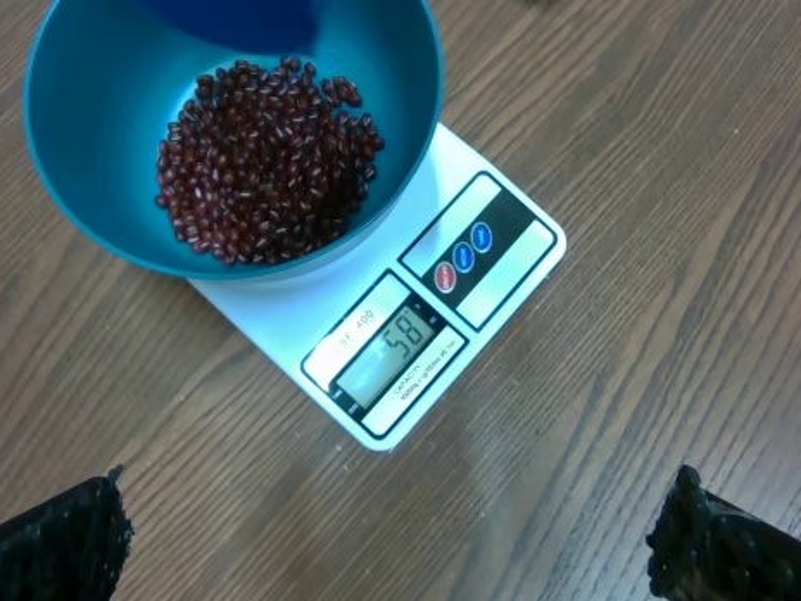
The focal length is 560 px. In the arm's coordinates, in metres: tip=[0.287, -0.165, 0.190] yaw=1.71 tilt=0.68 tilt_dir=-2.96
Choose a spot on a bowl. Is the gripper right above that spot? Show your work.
Bowl: pixel (116, 66)
Where the gripper would land: (411, 464)
Error right in the picture ≈ -0.136 m
Error up in the picture ≈ 0.181 m
Picture right, in the arm's axes = (cos(yaw), sin(yaw)) = (cos(1.71), sin(1.71)) = (-0.139, 0.990)
Picture up, in the arm's axes = (-sin(yaw), cos(yaw)) = (-0.990, -0.139)
Move = error right * picture right + error up * picture up = -0.136 * (-0.139, 0.990) + 0.181 * (-0.990, -0.139) = (-0.160, -0.160) m
Goal = tip + move = (0.287, -0.165) + (-0.160, -0.160) = (0.127, -0.325) m
Distance to move = sqrt((-0.160)^2 + (-0.160)^2) = 0.226 m
Lined up (within 0.02 m)? 0.226 >= 0.02, so no
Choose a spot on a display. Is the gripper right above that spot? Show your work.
Display: pixel (401, 339)
Where the gripper would land: (411, 464)
Error right in the picture ≈ -0.005 m
Error up in the picture ≈ 0.061 m
Picture right, in the arm's axes = (cos(yaw), sin(yaw)) = (cos(1.71), sin(1.71)) = (-0.139, 0.990)
Picture up, in the arm's axes = (-sin(yaw), cos(yaw)) = (-0.990, -0.139)
Move = error right * picture right + error up * picture up = -0.005 * (-0.139, 0.990) + 0.061 * (-0.990, -0.139) = (-0.060, -0.013) m
Goal = tip + move = (0.287, -0.165) + (-0.060, -0.013) = (0.227, -0.178) m
Distance to move = sqrt((-0.060)^2 + (-0.013)^2) = 0.061 m
Lined up (within 0.02 m)? 0.061 >= 0.02, so no
